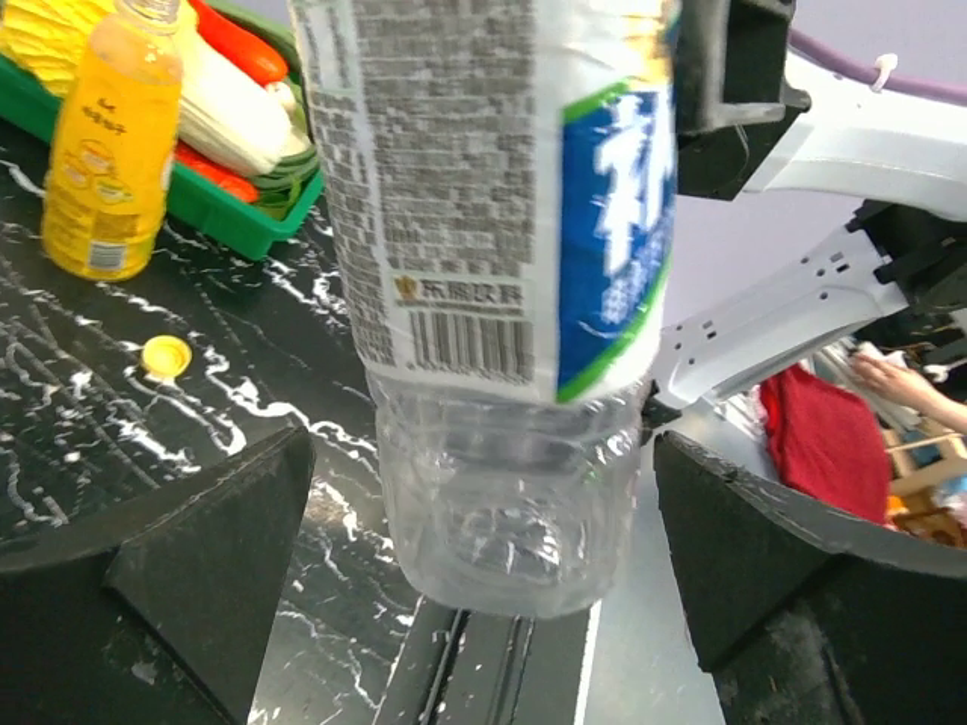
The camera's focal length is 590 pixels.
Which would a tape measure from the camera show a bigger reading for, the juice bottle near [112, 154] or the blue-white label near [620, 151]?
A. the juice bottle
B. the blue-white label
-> A
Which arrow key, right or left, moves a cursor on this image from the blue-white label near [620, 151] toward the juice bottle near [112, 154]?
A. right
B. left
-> B
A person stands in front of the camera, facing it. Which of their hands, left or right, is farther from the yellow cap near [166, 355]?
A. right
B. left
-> B
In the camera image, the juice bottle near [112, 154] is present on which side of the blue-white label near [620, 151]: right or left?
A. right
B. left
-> B
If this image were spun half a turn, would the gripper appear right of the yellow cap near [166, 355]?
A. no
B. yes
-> A
